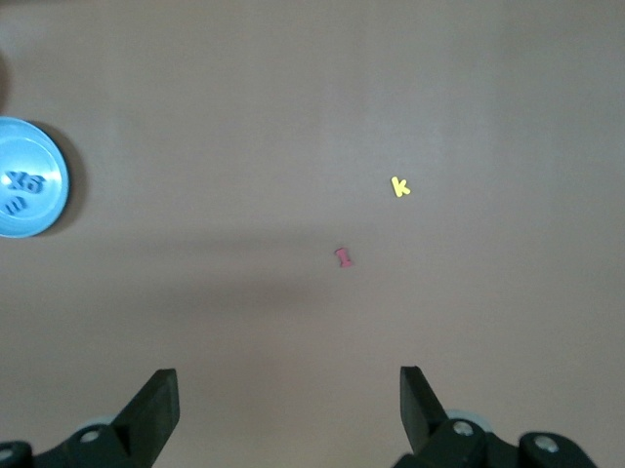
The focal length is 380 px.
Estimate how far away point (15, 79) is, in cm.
62.4
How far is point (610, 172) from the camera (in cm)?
60.0
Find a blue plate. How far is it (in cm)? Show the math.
Location: (44, 209)
Edge pixels: (35, 125), (35, 235)
Size in the image = 235 − 125 = 110 px
True size ≈ 18.3 cm
Distance from the camera = focal length × true size / size in the image = 380 × 18.3 / 110 = 63.2 cm
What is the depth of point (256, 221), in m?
0.635
